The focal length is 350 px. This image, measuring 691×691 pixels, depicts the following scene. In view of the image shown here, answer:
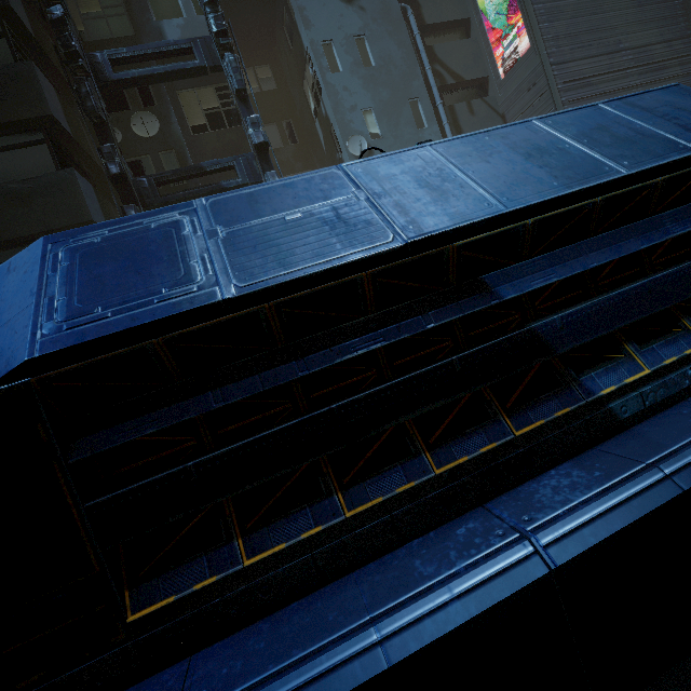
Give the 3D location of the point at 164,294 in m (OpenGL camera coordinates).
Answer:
(-0.88, 0.25, -1.67)

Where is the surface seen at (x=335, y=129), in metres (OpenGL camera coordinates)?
(-0.43, 9.17, -14.63)

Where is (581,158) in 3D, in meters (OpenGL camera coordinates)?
(1.59, 1.26, -2.32)

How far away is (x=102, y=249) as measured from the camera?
1.88 metres

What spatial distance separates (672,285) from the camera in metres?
2.15

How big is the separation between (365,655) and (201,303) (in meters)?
1.58

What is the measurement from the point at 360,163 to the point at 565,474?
2.26 m

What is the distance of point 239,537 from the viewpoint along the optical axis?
1601mm

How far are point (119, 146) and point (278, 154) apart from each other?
8.67 m

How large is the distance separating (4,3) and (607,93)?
21.9 m

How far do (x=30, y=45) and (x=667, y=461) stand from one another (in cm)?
1708

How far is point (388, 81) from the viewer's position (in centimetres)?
1483

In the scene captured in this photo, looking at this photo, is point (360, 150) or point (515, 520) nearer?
point (515, 520)

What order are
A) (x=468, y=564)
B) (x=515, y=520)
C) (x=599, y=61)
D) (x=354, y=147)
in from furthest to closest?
1. (x=599, y=61)
2. (x=354, y=147)
3. (x=515, y=520)
4. (x=468, y=564)

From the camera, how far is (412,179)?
7.28ft

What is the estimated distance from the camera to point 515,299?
2.14 meters

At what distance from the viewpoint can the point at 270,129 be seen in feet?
60.0

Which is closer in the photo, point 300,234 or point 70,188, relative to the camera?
point 300,234

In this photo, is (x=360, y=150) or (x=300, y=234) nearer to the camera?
(x=300, y=234)

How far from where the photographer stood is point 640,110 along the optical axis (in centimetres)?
273

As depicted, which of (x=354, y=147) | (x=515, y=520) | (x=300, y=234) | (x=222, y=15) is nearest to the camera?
(x=515, y=520)

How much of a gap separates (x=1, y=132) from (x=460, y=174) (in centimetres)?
1326

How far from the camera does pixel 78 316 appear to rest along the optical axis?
1.60m
